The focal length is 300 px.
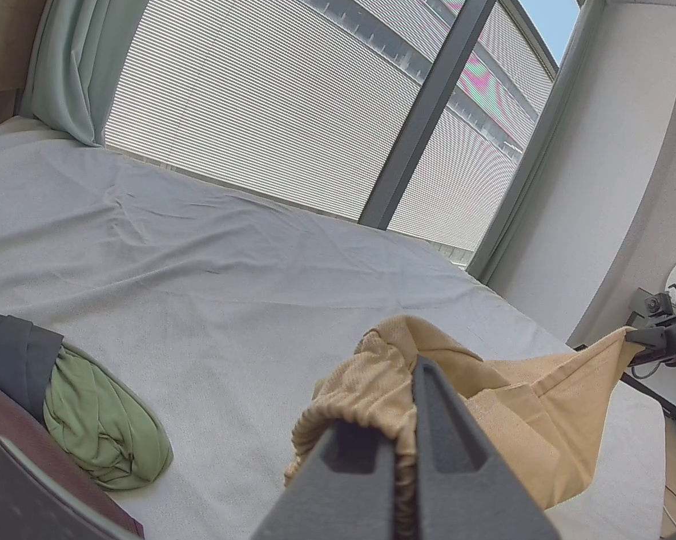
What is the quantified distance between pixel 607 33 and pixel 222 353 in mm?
3080

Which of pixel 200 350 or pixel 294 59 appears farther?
pixel 294 59

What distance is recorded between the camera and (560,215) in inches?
65.02

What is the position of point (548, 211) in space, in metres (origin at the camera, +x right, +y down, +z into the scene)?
(1.479, -0.361, 1.719)

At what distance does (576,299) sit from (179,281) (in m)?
2.105

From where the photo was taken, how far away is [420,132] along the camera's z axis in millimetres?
1339

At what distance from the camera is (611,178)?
1.361 metres

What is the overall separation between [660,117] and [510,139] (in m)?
1.133

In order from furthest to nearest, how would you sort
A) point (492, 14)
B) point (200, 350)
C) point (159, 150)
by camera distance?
point (492, 14) > point (159, 150) > point (200, 350)

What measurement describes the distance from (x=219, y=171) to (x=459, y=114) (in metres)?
1.293

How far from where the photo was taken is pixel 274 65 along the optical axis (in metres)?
0.993

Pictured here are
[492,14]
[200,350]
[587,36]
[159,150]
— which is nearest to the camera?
[200,350]

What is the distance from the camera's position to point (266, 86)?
1.029 metres

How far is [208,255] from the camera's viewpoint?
620mm

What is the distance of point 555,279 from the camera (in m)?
1.683

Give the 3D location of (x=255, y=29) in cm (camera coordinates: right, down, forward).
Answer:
(-35.6, -87.0, 87.7)

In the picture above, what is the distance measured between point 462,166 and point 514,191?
1.680 ft

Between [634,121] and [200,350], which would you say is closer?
[200,350]

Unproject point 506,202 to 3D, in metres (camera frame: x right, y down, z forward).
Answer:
(1.173, -0.441, 1.807)

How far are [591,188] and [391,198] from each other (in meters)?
1.428

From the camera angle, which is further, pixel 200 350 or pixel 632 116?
pixel 632 116

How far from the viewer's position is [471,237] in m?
1.972

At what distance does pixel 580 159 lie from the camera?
1.519m
